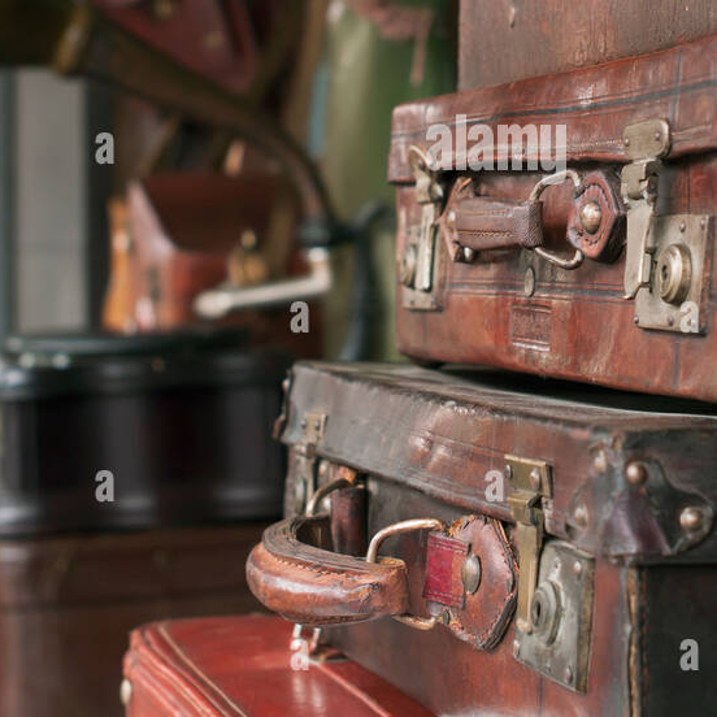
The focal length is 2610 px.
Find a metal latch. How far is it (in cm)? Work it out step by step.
Location: (660, 239)
Edges: (641, 124), (677, 330)
Apparent size = √((677 − 641)² + (330 − 124)²) = 209 px
Real size ≈ 9.7 cm
Depth = focal length × real size / apparent size = 2610 × 9.7 / 209 = 121.1 cm
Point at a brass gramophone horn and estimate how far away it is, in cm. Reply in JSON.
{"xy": [7, 20], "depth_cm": 218.6}
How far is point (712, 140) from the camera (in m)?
1.165
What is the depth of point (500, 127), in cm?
133.6
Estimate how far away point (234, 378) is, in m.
1.900
